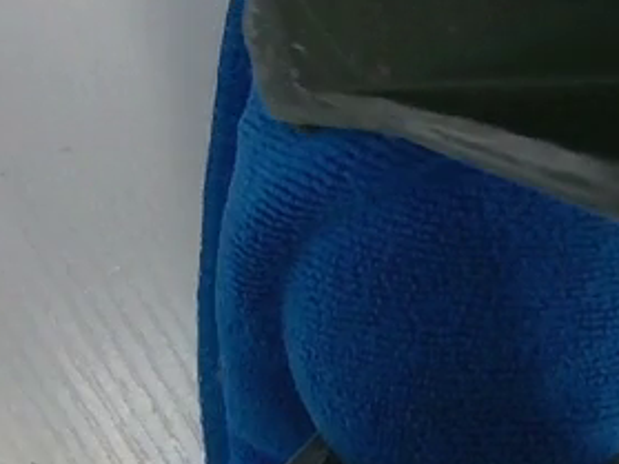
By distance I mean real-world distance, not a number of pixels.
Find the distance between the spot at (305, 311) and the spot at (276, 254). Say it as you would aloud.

Eight millimetres.

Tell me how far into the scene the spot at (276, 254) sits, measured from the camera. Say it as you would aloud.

One hundred nineteen millimetres.

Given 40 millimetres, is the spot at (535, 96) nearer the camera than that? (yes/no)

No.

